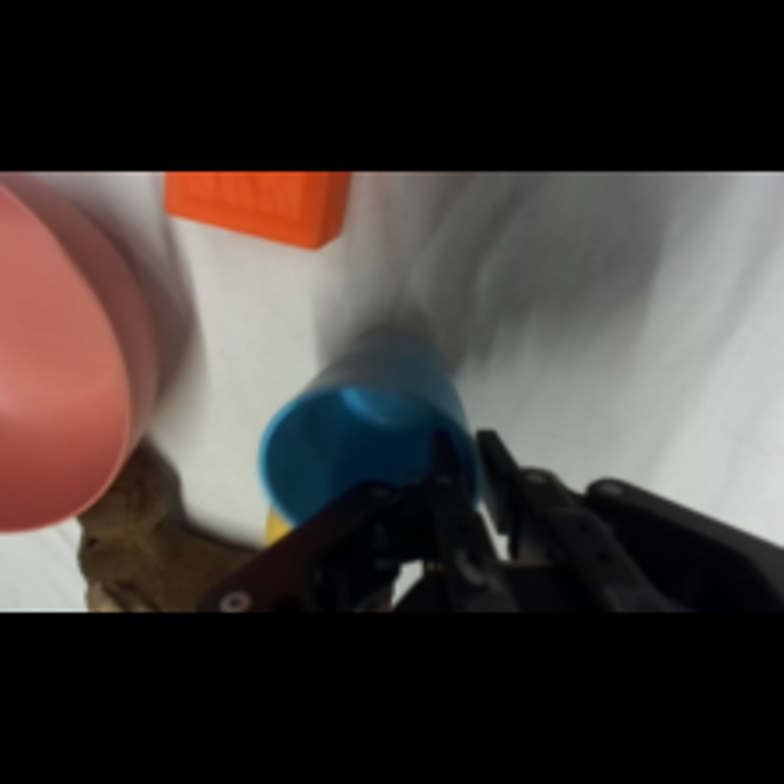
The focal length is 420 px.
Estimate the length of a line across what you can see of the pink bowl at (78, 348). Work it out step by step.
True span ≈ 12.7 cm
Edges: (78, 211), (78, 512)
Span in pixels = 512 - 211 = 301 px
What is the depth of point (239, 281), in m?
0.205
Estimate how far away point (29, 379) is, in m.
0.234
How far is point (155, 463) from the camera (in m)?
0.251
